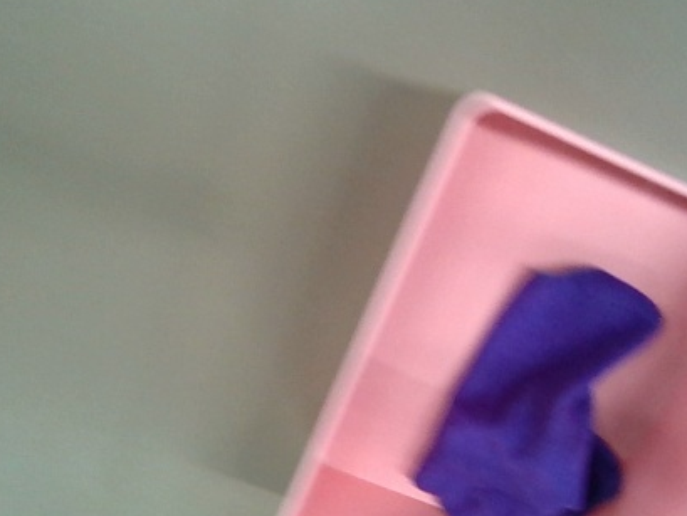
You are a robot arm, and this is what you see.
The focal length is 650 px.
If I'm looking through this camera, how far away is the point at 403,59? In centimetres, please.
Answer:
Approximately 40.2 centimetres
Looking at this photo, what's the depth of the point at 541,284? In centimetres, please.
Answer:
Approximately 42.5 centimetres
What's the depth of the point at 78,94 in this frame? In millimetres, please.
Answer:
Approximately 436 millimetres
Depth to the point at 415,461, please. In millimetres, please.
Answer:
Approximately 502 millimetres
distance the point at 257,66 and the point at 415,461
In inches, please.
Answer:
Approximately 12.3 inches
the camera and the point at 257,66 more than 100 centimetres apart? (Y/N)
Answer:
N
